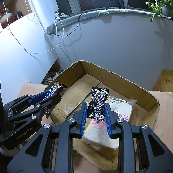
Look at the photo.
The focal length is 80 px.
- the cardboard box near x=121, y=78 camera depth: 17.7 cm
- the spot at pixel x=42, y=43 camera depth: 52.4 cm
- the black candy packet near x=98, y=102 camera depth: 11.8 cm
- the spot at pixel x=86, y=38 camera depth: 50.1 cm
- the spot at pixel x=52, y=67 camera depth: 81.4 cm
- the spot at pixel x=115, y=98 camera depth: 16.6 cm
